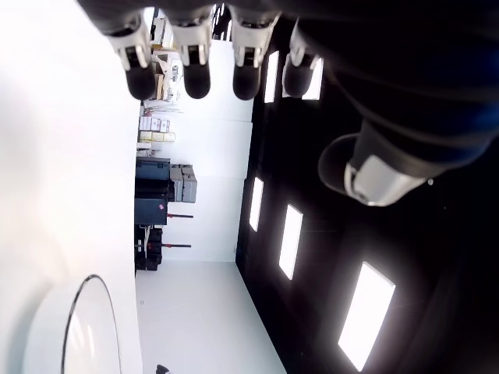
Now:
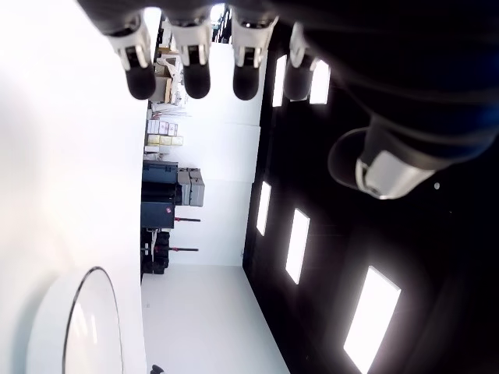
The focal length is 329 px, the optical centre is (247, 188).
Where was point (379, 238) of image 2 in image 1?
[373, 234]
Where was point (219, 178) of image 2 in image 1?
[211, 174]
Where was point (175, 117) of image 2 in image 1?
[167, 113]
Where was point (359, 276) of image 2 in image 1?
[353, 272]
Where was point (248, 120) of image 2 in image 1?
[240, 116]
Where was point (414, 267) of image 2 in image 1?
[408, 263]
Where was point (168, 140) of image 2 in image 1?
[160, 137]
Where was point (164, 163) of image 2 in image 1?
[156, 159]
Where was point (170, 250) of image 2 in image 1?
[163, 246]
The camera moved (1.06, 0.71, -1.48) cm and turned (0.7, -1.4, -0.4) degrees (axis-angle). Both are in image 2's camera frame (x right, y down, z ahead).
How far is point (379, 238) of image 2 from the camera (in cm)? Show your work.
In image 1: (373, 234)
Lens distortion: too large to triangulate
Estimated depth ~ 425.9 cm
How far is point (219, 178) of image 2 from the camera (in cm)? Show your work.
In image 1: (211, 174)
Lens distortion: small
Without the rotation = (211, 174) rotated by (-0.7, 1.4, 0.4) degrees = (219, 178)
Disparity in x = 219 - 219 = 0 px, too small to triangulate
Estimated depth ~ 802.0 cm
